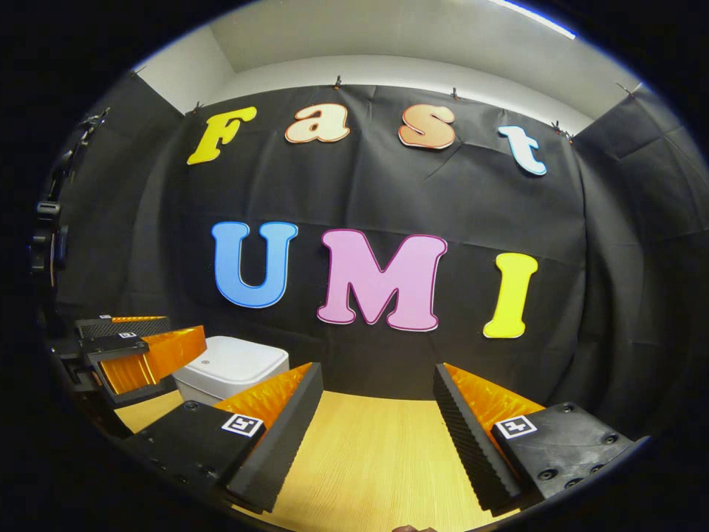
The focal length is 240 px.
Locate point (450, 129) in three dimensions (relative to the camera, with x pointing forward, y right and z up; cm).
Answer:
(60.8, 30.6, 51.7)

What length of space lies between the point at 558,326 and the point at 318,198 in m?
0.927

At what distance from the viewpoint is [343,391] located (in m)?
0.687

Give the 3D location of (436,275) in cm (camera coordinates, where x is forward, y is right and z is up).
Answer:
(61.1, 22.1, -3.0)

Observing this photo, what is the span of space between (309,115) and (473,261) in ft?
2.536

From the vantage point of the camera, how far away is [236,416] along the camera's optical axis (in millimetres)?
67

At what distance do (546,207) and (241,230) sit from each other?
0.987 metres

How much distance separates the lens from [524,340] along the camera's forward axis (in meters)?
0.577

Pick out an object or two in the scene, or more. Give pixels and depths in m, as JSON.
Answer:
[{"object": "bin", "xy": [228, 369], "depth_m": 0.310}]

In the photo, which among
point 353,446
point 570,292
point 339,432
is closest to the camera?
point 353,446

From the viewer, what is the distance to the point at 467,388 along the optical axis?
9.8cm

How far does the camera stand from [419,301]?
0.618 meters

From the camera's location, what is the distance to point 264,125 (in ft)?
2.119

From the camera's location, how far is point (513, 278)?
0.579 meters

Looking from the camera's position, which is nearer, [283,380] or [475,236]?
[283,380]

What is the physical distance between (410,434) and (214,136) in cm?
132.8

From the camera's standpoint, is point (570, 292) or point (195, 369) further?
point (570, 292)

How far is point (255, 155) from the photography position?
65.7 centimetres
